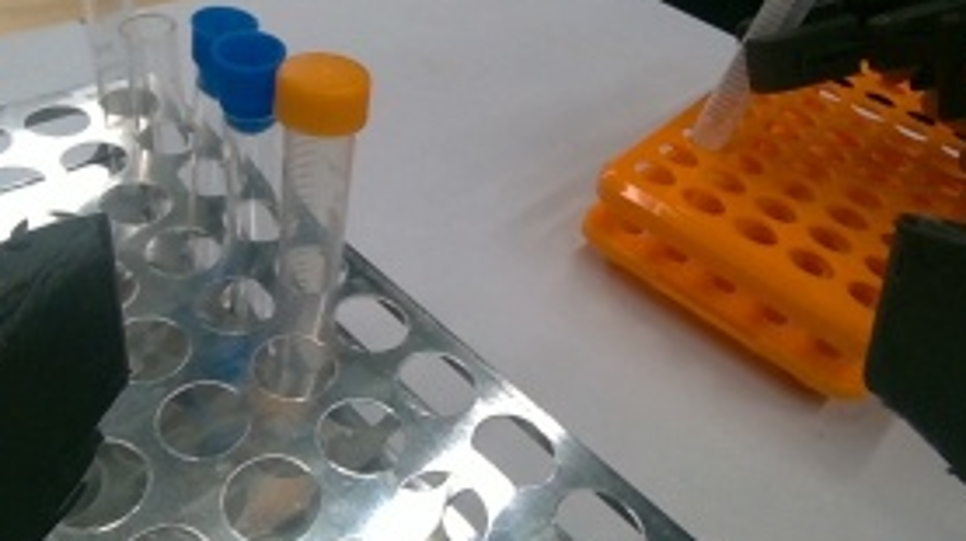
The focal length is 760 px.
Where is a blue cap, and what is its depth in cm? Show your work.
Pixel: (249, 54)
Edges: (233, 126), (249, 33)
Size in pixels = √((249 - 233)² + (126 - 33)²) = 94 px
True size ≈ 2.2 cm
Distance from the camera = focal length × true size / size in pixels = 760 × 2.2 / 94 = 17.8 cm
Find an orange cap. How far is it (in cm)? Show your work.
Pixel: (319, 78)
Edges: (277, 94), (367, 94)
Size in pixels = 367 - 277 = 90 px
True size ≈ 1.9 cm
Distance from the camera = focal length × true size / size in pixels = 760 × 1.9 / 90 = 16.0 cm
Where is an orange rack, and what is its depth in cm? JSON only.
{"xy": [751, 225], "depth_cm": 29.5}
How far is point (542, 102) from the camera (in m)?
0.438
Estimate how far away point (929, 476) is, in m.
0.272
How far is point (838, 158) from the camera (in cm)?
34.8
